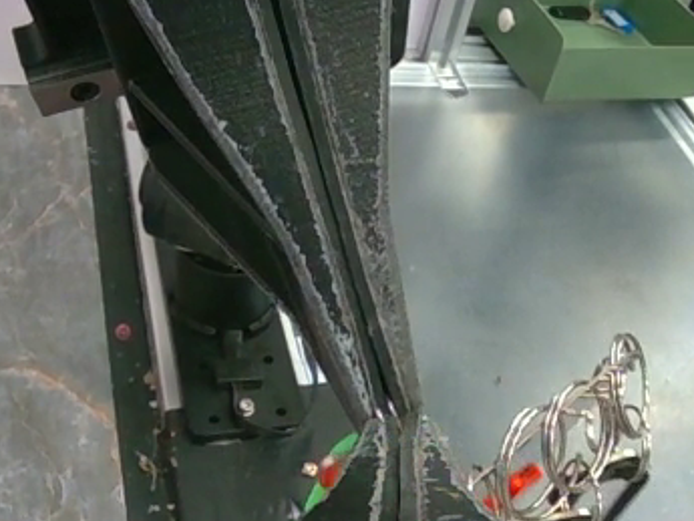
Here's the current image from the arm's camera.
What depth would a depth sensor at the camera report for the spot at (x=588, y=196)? 74.1 cm
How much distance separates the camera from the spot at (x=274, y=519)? 47.7 cm
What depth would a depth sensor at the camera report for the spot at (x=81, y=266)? 58.7 cm
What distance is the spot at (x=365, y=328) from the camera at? 14.6 cm
